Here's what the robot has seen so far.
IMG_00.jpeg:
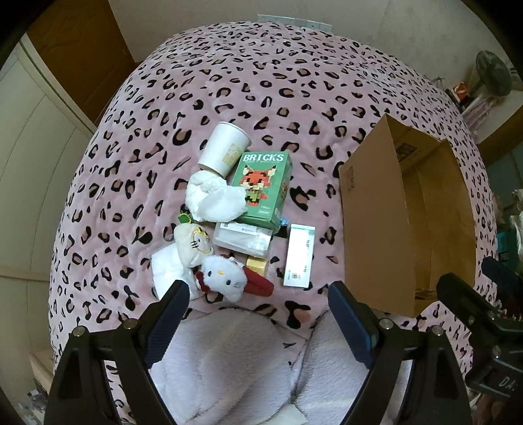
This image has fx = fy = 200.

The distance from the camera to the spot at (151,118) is 365 mm.
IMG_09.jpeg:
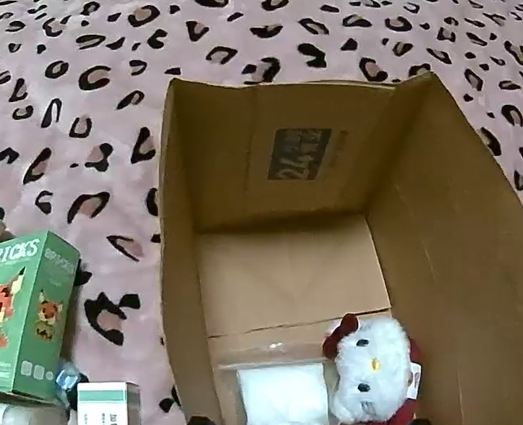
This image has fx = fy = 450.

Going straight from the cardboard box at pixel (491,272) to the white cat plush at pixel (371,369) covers 99 mm.
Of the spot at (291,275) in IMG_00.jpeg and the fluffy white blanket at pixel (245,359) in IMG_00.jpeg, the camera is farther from the spot at (291,275) in IMG_00.jpeg.
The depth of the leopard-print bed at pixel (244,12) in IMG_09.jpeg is 468 mm.
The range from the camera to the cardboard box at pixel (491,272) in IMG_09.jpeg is 207 mm.
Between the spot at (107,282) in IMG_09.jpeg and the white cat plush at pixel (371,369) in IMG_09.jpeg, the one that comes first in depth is the white cat plush at pixel (371,369) in IMG_09.jpeg.
